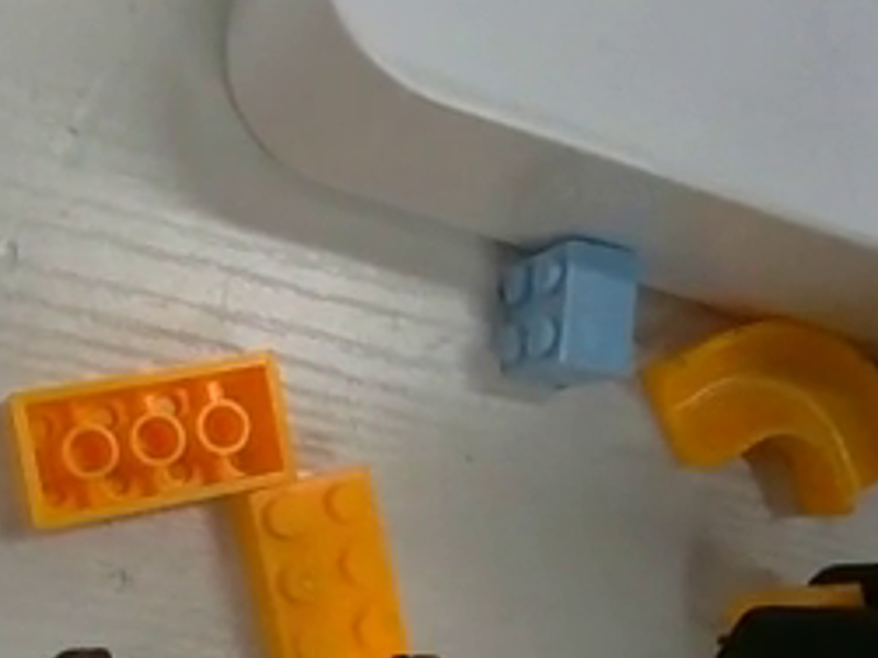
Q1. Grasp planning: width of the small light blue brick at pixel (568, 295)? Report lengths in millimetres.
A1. 17 millimetres

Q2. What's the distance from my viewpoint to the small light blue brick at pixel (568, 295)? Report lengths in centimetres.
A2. 17.0 centimetres

